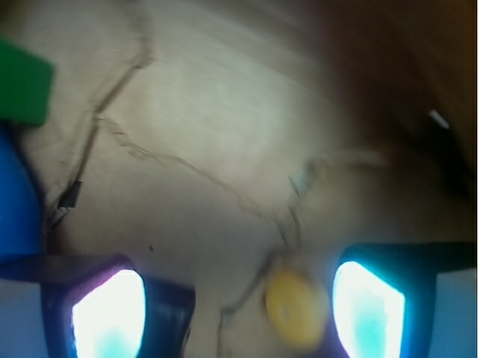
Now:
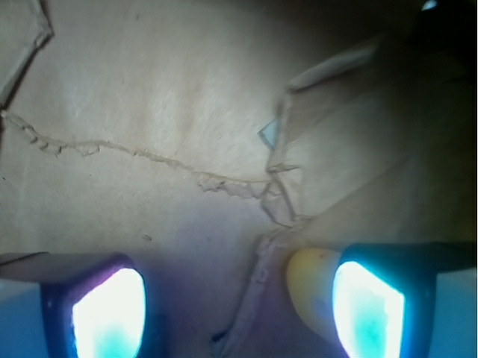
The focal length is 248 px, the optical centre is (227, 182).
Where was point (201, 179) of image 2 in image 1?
[243, 202]
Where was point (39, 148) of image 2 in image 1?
[127, 151]
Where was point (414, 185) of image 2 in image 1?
[385, 240]
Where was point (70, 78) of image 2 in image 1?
[162, 102]
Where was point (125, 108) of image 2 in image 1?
[200, 137]
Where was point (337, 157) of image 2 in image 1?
[340, 210]
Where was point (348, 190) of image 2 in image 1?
[340, 233]
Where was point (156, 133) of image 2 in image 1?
[219, 161]
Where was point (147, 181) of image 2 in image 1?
[204, 195]
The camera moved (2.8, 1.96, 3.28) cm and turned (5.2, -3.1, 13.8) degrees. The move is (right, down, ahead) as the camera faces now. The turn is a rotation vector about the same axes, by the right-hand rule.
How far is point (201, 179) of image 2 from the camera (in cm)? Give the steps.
Match in image 1: (243, 202)
Lens distortion: small
Without the rotation = (243, 202) rotated by (-5.2, 3.1, -13.8) degrees = (264, 219)
Disparity in x = 264 − 201 = 63 px
Pixels from centre = 264 − 227 = 37 px
Depth = (focal length × move right − pixels from centre × move ahead) / disparity = (248 × 2.8 − 37 × 3.28) / 63 = (694.4 − 121.36) / 63 = 573.04 / 63 = 9.1 cm
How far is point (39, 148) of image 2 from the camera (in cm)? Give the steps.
Match in image 1: (127, 151)
Lens distortion: too large to triangulate
Depth ≈ 8.9 cm
